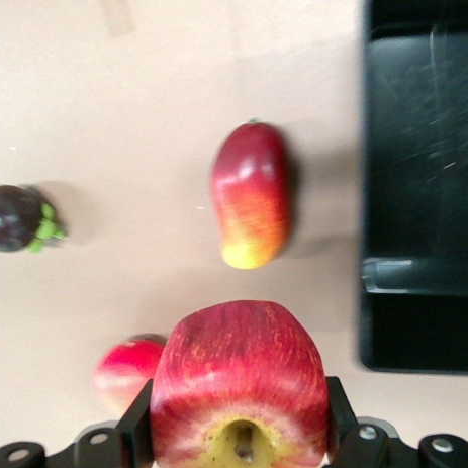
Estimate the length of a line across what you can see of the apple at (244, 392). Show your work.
Physical span ≈ 5.8 cm
Edge pixels: (152, 392), (326, 392)
Span in the image = 326 - 152 = 174 px
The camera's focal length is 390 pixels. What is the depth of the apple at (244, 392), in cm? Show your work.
Distance = focal length · physical span / span in the image = 390 · 5.8 / 174 = 13.0 cm
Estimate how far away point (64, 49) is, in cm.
32.4
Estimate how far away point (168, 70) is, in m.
0.317
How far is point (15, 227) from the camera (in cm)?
34.9
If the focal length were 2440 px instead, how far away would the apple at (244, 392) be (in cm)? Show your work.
Distance = focal length · physical span / span in the image = 2440 · 5.8 / 174 = 81.3 cm
